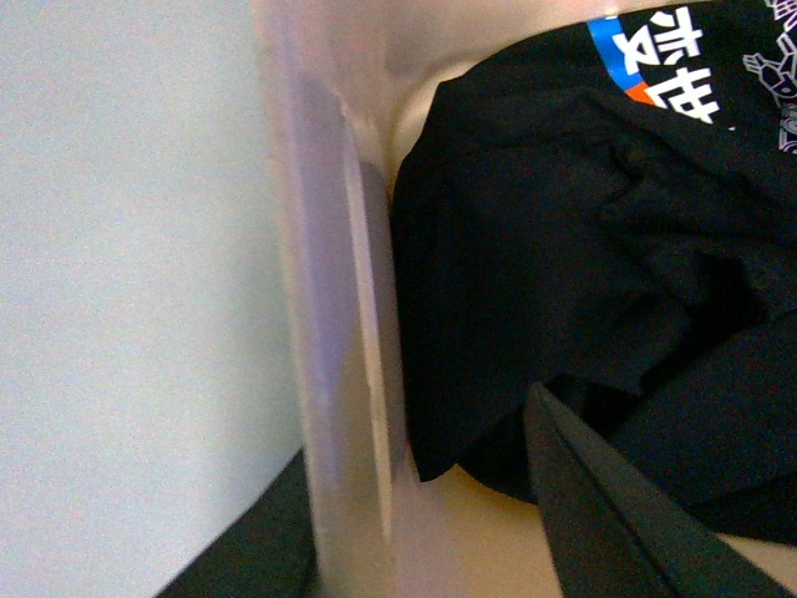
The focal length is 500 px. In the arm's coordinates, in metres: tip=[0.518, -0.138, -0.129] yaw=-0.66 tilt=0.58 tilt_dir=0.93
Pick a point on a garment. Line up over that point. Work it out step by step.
Garment: at (598, 224)
Going straight down, the gripper lands at: (416, 359)
Offset right in the image ≈ 0.078 m
Offset up in the image ≈ 0.063 m
Image right, in the arm's axes = (cos(yaw), sin(yaw)) = (cos(-0.66), sin(-0.66)) = (0.790, -0.613)
Image up, in the arm's axes = (-sin(yaw), cos(yaw)) = (0.613, 0.790)
Move = offset right × image right + offset up × image up = 0.078 × (0.790, -0.613) + 0.063 × (0.613, 0.790) = (0.100, 0.002) m
New position = tip + move = (0.518, -0.138) + (0.100, 0.002) = (0.618, -0.136) m
Length of the move = √(0.100² + 0.002²) = 0.100 m
Lined up before moving (within 0.02 m)? 0.100 ≥ 0.02, so no
